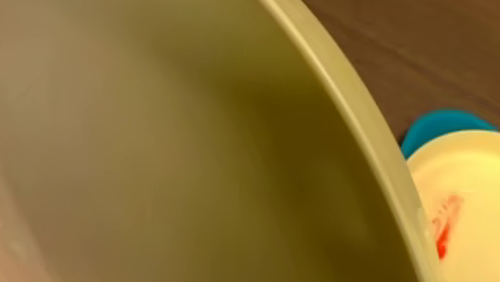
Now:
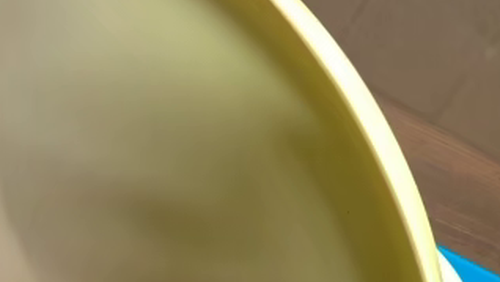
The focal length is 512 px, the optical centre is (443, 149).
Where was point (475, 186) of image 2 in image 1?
out of view
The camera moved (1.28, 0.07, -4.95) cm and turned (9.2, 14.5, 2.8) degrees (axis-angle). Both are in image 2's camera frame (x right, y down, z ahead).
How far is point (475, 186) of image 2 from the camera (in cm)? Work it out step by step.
Match in image 1: out of view, so can't triangulate
Depth by eye: about 60.2 cm
